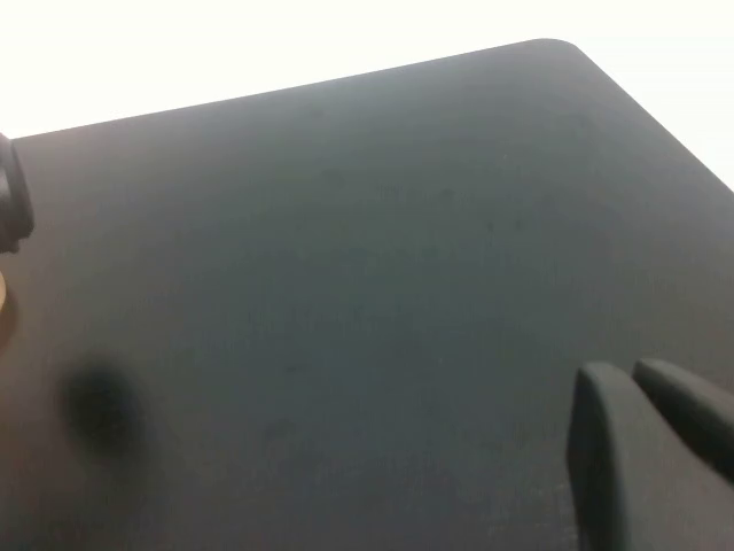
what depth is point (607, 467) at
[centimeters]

8.5

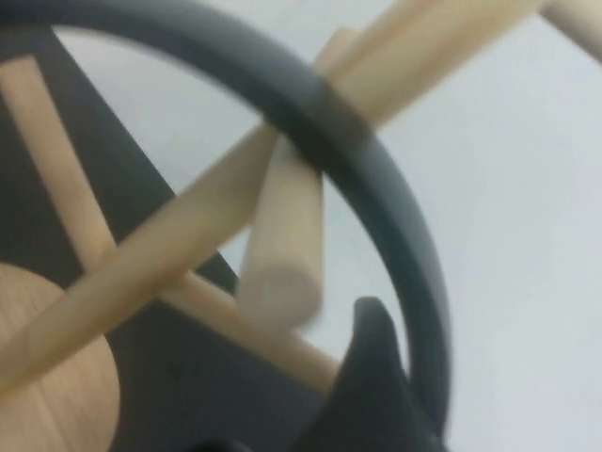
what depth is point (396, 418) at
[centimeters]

6.8

